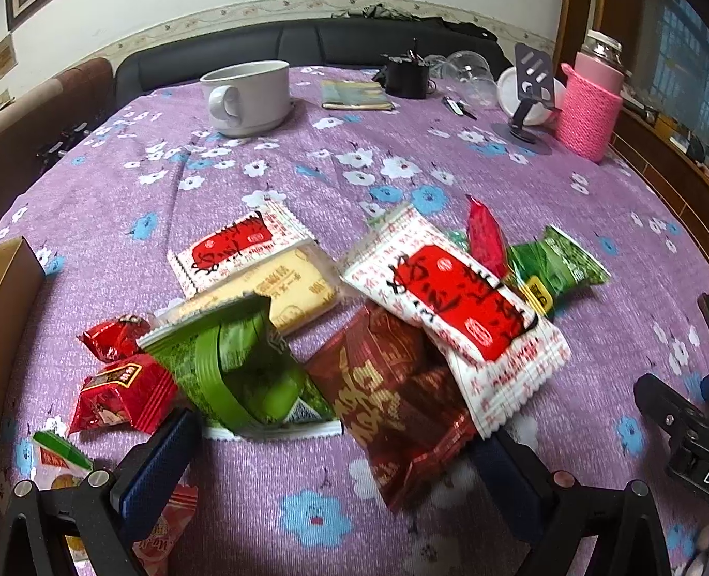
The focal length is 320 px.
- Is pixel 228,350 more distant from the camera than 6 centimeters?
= Yes
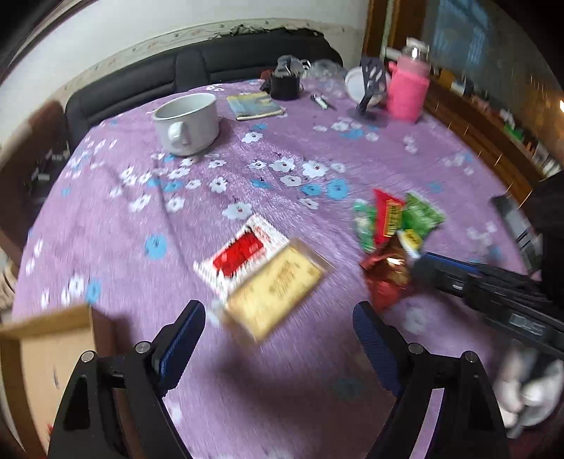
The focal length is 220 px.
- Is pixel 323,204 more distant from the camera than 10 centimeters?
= Yes
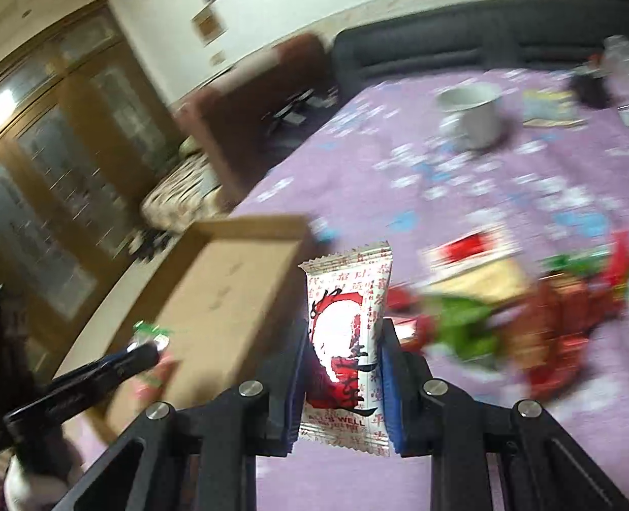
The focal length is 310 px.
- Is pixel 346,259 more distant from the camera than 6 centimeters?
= Yes
